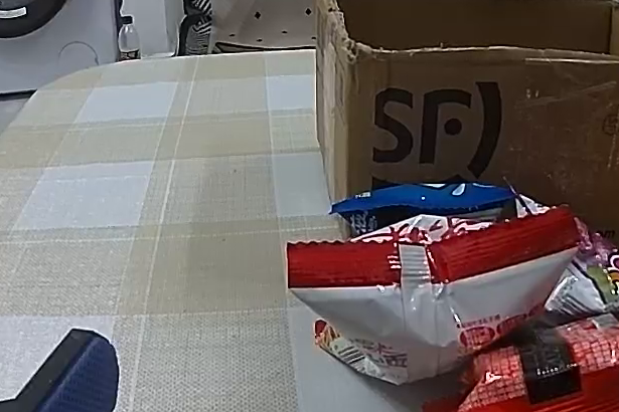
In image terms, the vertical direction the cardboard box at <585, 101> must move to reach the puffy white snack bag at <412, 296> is down.
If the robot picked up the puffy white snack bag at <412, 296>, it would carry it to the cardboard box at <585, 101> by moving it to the right in the frame.
